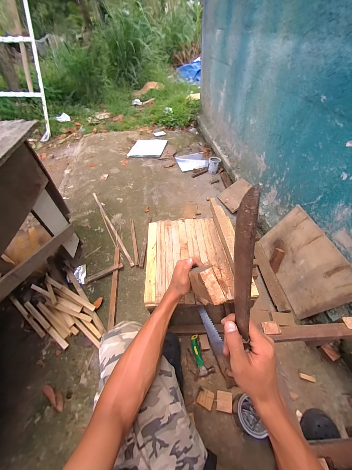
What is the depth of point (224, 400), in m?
0.688
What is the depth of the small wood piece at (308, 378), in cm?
73.4
